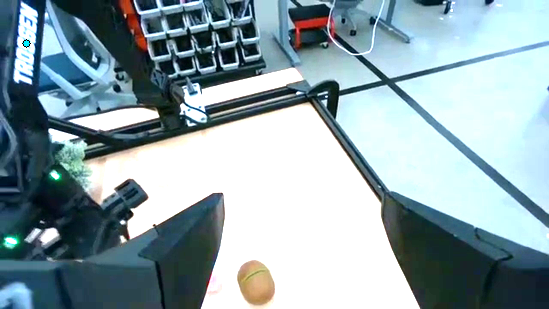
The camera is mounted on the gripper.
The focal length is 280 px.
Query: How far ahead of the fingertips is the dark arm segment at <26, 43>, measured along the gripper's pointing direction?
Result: around 25.0 cm
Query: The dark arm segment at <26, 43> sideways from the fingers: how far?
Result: left 30.1 cm
